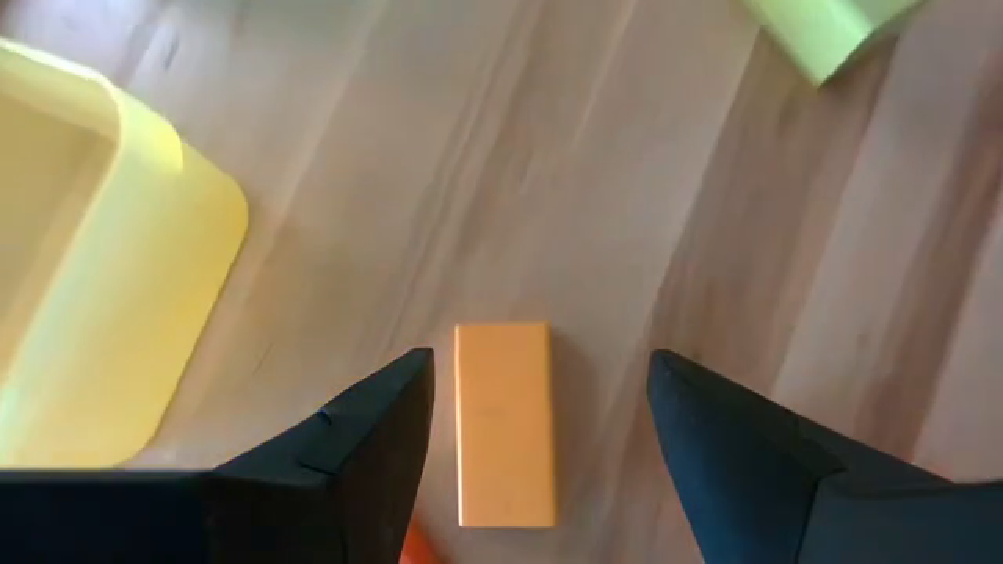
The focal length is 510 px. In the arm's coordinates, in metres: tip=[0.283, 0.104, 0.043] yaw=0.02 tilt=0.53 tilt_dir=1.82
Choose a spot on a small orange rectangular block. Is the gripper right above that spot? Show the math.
Small orange rectangular block: pixel (503, 351)
Where the gripper would land: (557, 374)
Offset right in the image ≈ -0.015 m
Offset up in the image ≈ 0.006 m
Image right, in the arm's axes = (cos(yaw), sin(yaw)) = (cos(0.02), sin(0.02)) = (1.000, 0.020)
Image up, in the arm's axes = (-sin(yaw), cos(yaw)) = (-0.020, 1.000)
Move = offset right × image right + offset up × image up = -0.015 × (1.000, 0.020) + 0.006 × (-0.020, 1.000) = (-0.015, 0.006) m
Goal = tip + move = (0.283, 0.104) + (-0.015, 0.006) = (0.268, 0.110) m
Distance to move = √((-0.015)² + 0.006²) = 0.016 m
Lined up (within 0.02 m)? 0.016 < 0.02, so yes
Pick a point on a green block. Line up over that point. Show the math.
Green block: pixel (823, 30)
Where the gripper would land: (557, 374)
Offset right in the image ≈ 0.083 m
Offset up in the image ≈ 0.104 m
Image right, in the arm's axes = (cos(yaw), sin(yaw)) = (cos(0.02), sin(0.02)) = (1.000, 0.020)
Image up, in the arm's axes = (-sin(yaw), cos(yaw)) = (-0.020, 1.000)
Move = offset right × image right + offset up × image up = 0.083 × (1.000, 0.020) + 0.104 × (-0.020, 1.000) = (0.081, 0.106) m
Goal = tip + move = (0.283, 0.104) + (0.081, 0.106) = (0.364, 0.210) m
Distance to move = √(0.081² + 0.106²) = 0.133 m
Lined up before the move (within 0.02 m)? 0.133 ≥ 0.02, so no
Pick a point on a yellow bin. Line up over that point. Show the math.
Yellow bin: pixel (123, 213)
Where the gripper would land: (557, 374)
Offset right in the image ≈ -0.107 m
Offset up in the image ≈ 0.040 m
Image right, in the arm's axes = (cos(yaw), sin(yaw)) = (cos(0.02), sin(0.02)) = (1.000, 0.020)
Image up, in the arm's axes = (-sin(yaw), cos(yaw)) = (-0.020, 1.000)
Move = offset right × image right + offset up × image up = -0.107 × (1.000, 0.020) + 0.040 × (-0.020, 1.000) = (-0.108, 0.038) m
Goal = tip + move = (0.283, 0.104) + (-0.108, 0.038) = (0.175, 0.142) m
Distance to move = √((-0.108)² + 0.038²) = 0.114 m
Lined up before the move (within 0.02 m)? 0.114 ≥ 0.02, so no
